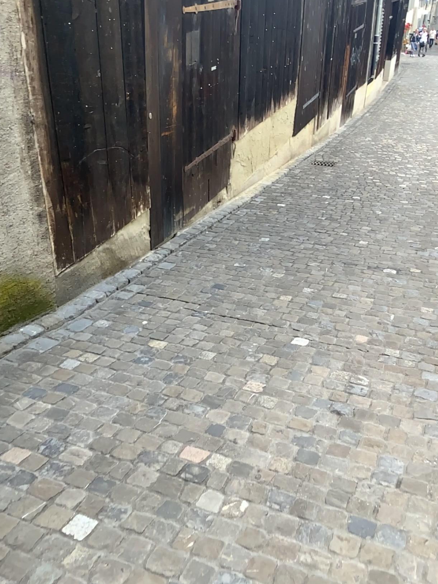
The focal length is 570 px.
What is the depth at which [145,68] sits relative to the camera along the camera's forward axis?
414cm

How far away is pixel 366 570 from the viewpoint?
1.80m

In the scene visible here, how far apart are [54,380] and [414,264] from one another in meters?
3.06

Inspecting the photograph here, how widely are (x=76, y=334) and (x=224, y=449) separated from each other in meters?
1.35

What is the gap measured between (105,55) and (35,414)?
7.48 feet

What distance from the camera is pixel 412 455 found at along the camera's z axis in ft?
7.70

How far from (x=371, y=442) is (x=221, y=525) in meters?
0.81

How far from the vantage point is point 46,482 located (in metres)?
2.13

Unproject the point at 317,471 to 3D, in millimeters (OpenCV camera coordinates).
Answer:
(387, 700, 2247)

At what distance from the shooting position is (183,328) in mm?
3457

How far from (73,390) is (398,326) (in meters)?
2.00

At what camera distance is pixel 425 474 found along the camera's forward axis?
88.1 inches

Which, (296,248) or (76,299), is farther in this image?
(296,248)

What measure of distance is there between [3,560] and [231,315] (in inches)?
83.2

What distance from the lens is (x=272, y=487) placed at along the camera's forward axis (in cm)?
216

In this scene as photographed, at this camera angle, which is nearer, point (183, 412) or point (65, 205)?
point (183, 412)

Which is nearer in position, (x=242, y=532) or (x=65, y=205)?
(x=242, y=532)

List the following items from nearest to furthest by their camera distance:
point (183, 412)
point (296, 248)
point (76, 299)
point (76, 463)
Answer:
point (76, 463) → point (183, 412) → point (76, 299) → point (296, 248)

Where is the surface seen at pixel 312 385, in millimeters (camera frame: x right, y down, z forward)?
(468, 467, 2869)

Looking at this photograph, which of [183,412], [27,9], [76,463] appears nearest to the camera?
[76,463]

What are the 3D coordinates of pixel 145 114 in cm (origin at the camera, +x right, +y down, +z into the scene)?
(-55, -133, 427)

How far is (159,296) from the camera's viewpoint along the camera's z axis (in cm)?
392

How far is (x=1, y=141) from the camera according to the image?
9.42 ft
